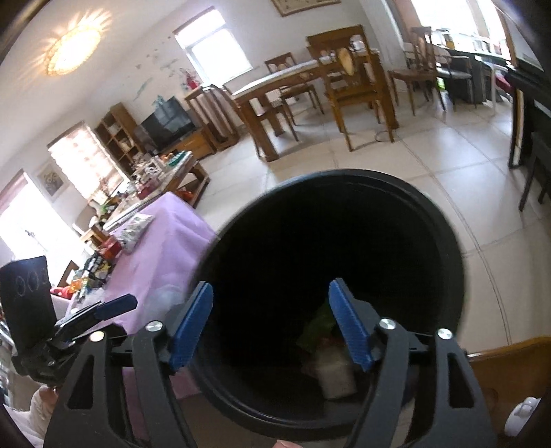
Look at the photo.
Of the bin located at (444,241) and the surface at (332,167), the more remote from the camera is the surface at (332,167).
Along the camera's viewing axis, the surface at (343,96) is 4 ft out.
The photo places the surface at (287,211) at a depth of 1 ft.
Out of the surface at (147,241) and the surface at (194,126), the one further from the camera is the surface at (194,126).
The distance between the lens and the surface at (134,212) is 6 ft.
The distance between the lens and the surface at (248,183) is 6 ft.
Straight-line distance, the surface at (287,211) to the surface at (147,241): 1 ft.
